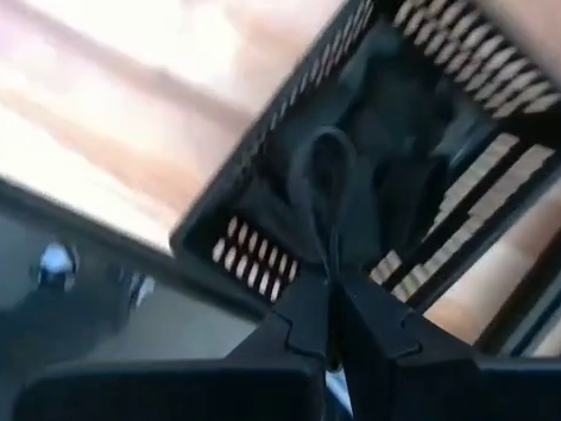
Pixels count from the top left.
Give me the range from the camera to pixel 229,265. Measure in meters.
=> It's 0.189 meters away.
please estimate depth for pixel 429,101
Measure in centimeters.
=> Roughly 19.6 centimeters.
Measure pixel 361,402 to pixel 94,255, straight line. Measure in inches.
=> Around 8.4 inches.
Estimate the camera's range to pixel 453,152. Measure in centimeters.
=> Pixel 453,152 sits about 20.0 centimeters away.
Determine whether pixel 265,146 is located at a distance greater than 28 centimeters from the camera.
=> nope
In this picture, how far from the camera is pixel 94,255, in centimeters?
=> Its depth is about 24.2 centimeters.
